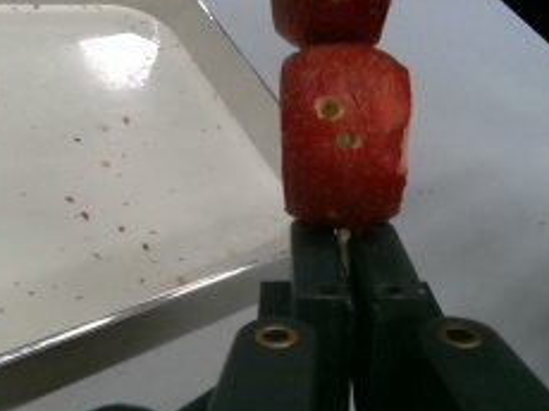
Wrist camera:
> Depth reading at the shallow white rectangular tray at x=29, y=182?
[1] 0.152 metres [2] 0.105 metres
1
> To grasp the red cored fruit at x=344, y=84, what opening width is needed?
0.020 metres
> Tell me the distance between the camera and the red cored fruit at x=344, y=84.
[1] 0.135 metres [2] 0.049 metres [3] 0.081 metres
3
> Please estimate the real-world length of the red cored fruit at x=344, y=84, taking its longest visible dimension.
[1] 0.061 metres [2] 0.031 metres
2
